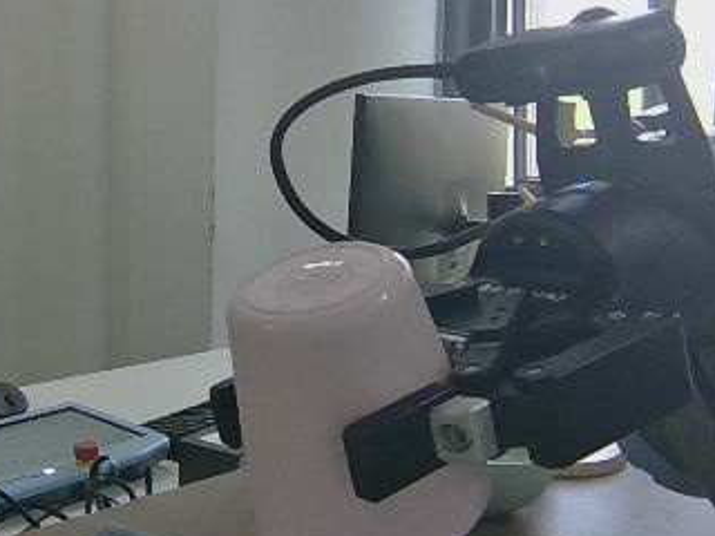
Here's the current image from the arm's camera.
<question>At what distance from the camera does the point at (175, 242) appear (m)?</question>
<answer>Approx. 2.66 m.</answer>
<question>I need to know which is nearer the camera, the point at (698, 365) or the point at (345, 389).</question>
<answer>The point at (345, 389).</answer>
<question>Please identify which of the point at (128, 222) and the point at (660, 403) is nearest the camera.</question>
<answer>The point at (660, 403).</answer>
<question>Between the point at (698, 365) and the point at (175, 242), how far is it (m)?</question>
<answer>Approx. 2.30 m.</answer>
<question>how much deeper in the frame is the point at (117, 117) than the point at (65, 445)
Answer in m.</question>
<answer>Approx. 1.53 m.</answer>
